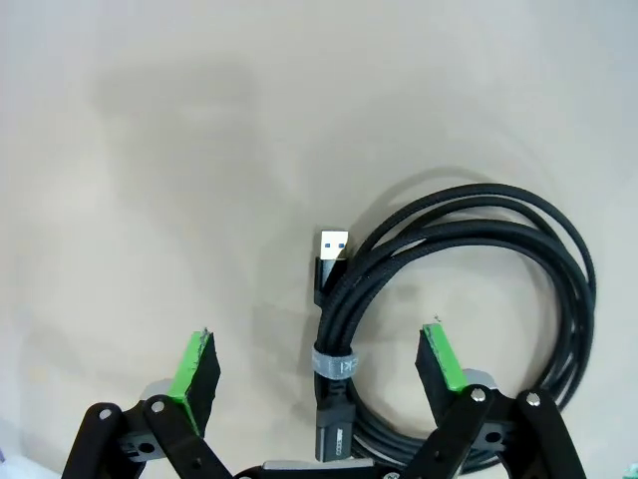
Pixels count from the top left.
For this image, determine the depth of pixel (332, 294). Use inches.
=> 5.9 inches
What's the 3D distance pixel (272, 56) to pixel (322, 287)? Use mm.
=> 103 millimeters
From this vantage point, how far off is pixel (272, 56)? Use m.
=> 0.141 meters
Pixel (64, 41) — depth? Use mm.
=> 140 millimeters
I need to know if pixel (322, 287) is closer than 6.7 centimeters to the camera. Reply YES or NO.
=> NO
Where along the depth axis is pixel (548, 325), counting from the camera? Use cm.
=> 16.1 centimeters
